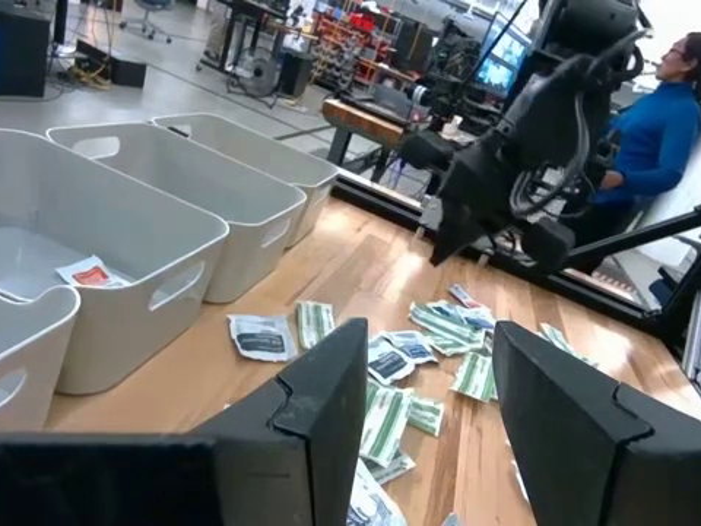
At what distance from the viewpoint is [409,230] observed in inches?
29.16

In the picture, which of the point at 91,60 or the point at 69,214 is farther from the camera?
the point at 91,60

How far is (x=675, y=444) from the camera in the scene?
0.053m

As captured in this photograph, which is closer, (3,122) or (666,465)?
(666,465)

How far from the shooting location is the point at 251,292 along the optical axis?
445mm

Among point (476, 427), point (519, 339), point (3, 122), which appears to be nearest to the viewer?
point (519, 339)

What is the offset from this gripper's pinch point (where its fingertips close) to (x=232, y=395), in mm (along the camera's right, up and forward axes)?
(-98, -68, 217)

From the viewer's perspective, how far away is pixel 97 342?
27.3 centimetres

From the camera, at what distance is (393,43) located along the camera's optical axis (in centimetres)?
326.1

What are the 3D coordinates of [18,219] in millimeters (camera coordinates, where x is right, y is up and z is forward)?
(-273, 35, 413)

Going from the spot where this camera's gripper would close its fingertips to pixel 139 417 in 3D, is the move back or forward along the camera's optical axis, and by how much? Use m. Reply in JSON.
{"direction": "forward", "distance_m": 0.180}

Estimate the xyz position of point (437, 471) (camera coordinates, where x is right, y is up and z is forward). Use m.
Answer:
(0.060, -0.143, 0.318)

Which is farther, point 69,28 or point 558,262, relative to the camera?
point 69,28

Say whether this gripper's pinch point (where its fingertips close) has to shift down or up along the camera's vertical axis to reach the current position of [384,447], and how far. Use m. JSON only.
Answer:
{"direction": "down", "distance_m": 0.103}

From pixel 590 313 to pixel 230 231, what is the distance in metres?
0.556

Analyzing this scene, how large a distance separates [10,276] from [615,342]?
0.660m

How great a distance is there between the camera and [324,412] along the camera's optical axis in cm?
6.6

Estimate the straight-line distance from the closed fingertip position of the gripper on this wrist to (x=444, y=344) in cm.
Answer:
37.5

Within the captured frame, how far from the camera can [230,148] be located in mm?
625

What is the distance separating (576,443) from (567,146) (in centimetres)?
32.3

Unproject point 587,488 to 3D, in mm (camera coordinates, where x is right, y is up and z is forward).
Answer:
(33, -32, 63)

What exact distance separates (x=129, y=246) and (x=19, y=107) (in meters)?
2.750

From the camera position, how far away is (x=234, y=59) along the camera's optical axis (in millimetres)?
3963

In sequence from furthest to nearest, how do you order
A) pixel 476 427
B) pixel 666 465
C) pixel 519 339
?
pixel 476 427 → pixel 519 339 → pixel 666 465

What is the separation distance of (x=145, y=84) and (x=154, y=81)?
0.145m

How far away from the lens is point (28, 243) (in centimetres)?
40.8

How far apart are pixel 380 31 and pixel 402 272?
10.439 ft
